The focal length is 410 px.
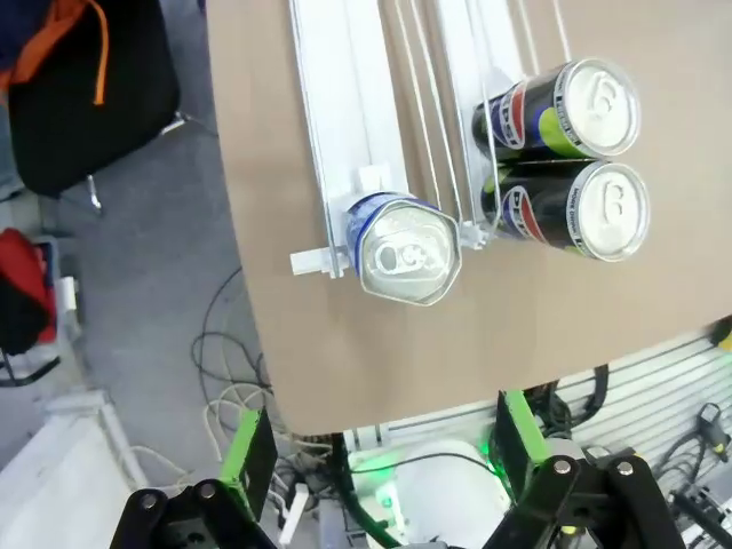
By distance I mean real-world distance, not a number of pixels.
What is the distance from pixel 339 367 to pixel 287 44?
277 mm

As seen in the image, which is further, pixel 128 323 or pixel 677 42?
pixel 128 323

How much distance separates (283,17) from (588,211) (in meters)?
0.271

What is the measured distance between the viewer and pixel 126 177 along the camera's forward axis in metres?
1.132

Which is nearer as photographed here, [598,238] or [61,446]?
[598,238]

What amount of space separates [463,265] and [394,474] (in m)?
0.331

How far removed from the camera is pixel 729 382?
24.81 inches

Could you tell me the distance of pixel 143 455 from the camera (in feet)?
4.446

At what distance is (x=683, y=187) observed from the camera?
360 millimetres

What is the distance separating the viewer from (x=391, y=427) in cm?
52.7

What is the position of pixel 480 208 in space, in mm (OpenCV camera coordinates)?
(88, -72, 331)

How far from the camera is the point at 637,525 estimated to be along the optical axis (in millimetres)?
69

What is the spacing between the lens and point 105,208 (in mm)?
1142

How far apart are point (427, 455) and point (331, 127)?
42.2cm

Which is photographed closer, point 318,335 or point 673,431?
point 318,335

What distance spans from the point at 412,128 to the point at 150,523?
311mm

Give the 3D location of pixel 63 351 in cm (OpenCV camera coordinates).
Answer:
(-101.6, 18.5, 107.7)

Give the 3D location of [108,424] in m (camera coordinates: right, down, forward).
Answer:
(-0.999, 0.487, 1.277)

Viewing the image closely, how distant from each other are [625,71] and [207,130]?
1158 mm

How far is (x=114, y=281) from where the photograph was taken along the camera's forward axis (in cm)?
120.0

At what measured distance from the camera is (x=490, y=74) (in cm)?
30.4

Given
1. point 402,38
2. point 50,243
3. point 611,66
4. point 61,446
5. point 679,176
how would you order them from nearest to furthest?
point 611,66, point 402,38, point 679,176, point 50,243, point 61,446

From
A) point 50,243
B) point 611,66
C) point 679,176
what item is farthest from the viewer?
point 50,243
